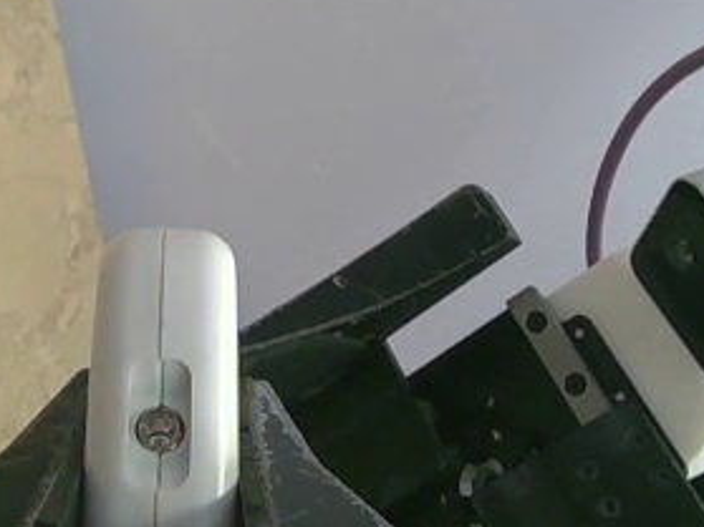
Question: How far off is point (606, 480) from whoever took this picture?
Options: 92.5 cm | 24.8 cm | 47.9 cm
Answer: 24.8 cm

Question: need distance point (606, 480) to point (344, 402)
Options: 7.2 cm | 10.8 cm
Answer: 7.2 cm

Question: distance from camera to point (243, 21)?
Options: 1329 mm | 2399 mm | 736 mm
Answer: 736 mm

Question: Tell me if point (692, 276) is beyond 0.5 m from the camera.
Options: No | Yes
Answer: No

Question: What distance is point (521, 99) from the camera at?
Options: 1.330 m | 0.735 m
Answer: 0.735 m

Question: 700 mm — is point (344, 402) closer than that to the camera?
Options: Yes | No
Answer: Yes

